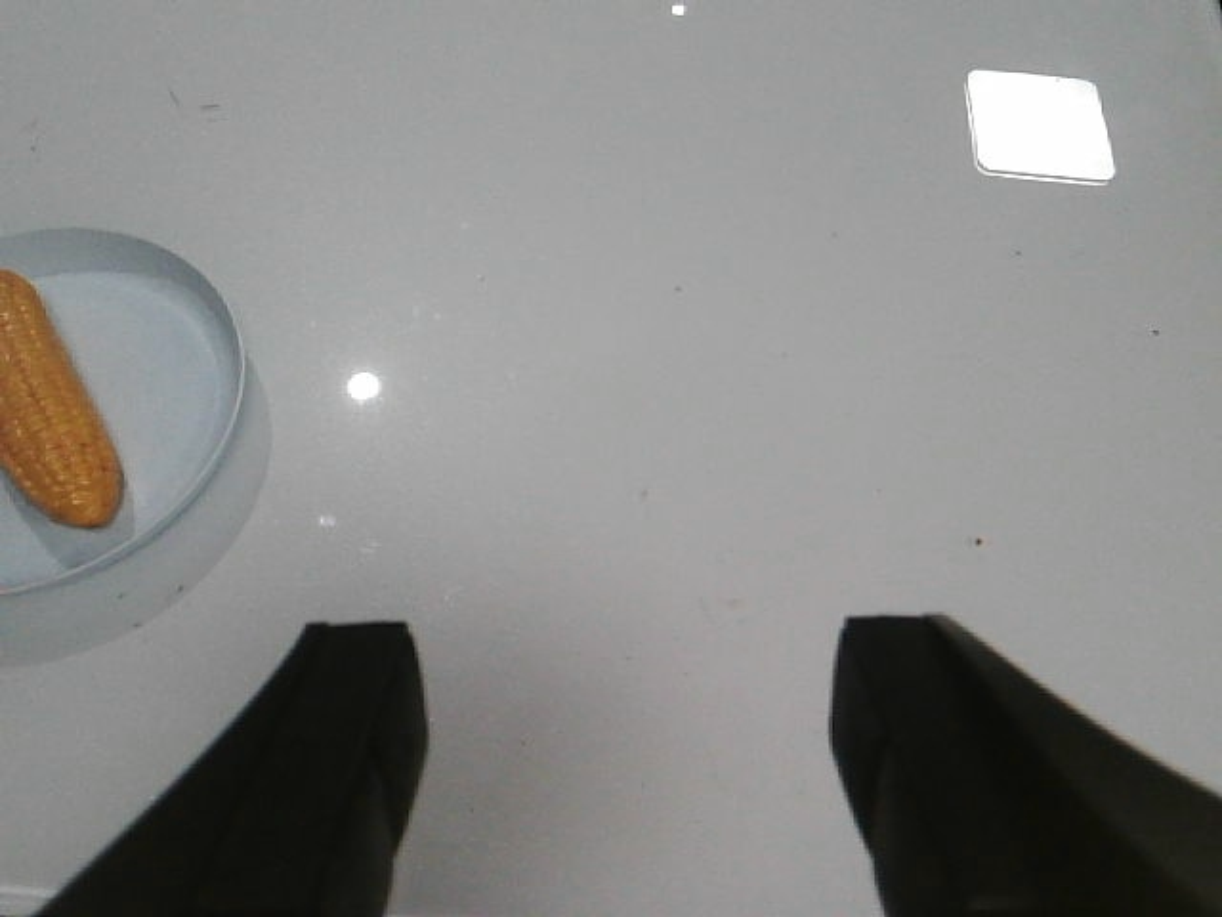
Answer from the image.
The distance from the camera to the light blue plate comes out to 0.44m.
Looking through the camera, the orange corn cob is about 0.38m away.
